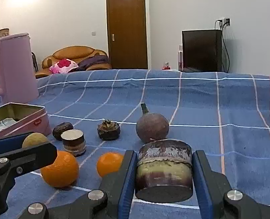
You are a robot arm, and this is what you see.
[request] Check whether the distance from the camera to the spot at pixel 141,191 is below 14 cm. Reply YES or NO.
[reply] YES.
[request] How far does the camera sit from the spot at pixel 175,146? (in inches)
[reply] The range from the camera to the spot at pixel 175,146 is 4.3 in.
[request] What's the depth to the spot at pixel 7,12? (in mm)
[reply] The spot at pixel 7,12 has a depth from the camera of 3707 mm.
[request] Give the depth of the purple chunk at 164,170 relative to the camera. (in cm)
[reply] From the lens, the purple chunk at 164,170 is about 10.1 cm away.
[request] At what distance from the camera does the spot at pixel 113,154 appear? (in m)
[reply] In this image, the depth of the spot at pixel 113,154 is roughly 0.228 m.
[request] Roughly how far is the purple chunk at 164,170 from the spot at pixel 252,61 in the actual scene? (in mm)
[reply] The vector from the purple chunk at 164,170 to the spot at pixel 252,61 has a length of 1523 mm.
